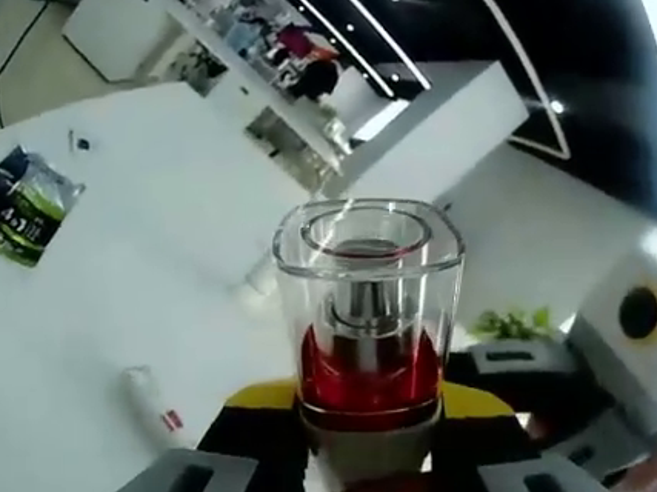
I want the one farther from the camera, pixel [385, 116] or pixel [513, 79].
Of the pair pixel [385, 116] and pixel [513, 79], the one farther out is pixel [385, 116].
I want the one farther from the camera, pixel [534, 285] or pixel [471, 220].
Of the pair pixel [534, 285] and pixel [471, 220], the one farther out is pixel [471, 220].
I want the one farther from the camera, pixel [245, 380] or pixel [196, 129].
Of the pair pixel [245, 380] and pixel [196, 129], the one farther out is pixel [196, 129].
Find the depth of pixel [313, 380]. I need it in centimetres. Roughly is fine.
In camera coordinates, pixel [313, 380] has a depth of 8 cm.
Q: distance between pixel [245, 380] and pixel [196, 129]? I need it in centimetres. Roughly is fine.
A string stretched from pixel [245, 380] to pixel [196, 129] would measure 64 cm.
